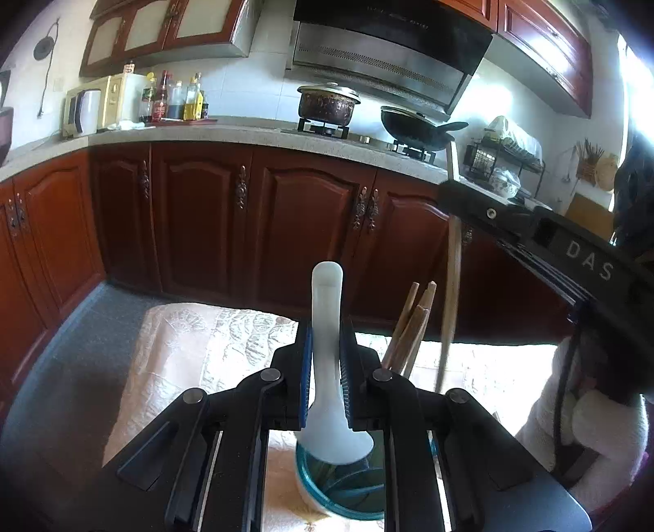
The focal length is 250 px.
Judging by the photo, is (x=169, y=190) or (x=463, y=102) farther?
(x=463, y=102)

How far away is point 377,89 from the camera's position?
3.355 feet

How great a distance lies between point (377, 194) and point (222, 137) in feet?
1.76

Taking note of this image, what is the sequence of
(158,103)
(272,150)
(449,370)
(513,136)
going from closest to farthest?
(449,370) → (272,150) → (158,103) → (513,136)

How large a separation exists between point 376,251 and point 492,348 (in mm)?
585

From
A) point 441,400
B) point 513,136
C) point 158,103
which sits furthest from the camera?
point 513,136

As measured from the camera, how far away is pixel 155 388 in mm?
234

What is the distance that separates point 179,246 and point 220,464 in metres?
1.01

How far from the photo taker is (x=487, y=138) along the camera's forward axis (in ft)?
3.46

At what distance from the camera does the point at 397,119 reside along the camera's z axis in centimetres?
85.0

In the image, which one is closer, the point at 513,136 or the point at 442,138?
the point at 442,138

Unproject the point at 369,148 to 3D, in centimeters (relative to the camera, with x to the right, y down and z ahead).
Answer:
(14.5, -37.5, 72.3)

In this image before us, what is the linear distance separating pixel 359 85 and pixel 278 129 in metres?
0.61

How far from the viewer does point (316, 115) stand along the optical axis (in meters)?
0.84

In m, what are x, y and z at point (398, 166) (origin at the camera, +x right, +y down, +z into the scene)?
(0.241, -0.325, 0.735)

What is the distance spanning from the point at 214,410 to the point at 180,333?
0.29m

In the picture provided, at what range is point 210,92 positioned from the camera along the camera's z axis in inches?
40.29

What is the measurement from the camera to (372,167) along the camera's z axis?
75.3cm

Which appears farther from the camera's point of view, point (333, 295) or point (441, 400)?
point (333, 295)

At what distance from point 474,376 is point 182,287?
1079mm

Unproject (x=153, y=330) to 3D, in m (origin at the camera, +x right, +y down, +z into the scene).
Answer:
(-0.253, 0.092, 0.306)

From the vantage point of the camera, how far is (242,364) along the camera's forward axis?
0.974 feet

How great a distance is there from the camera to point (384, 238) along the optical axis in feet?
2.89
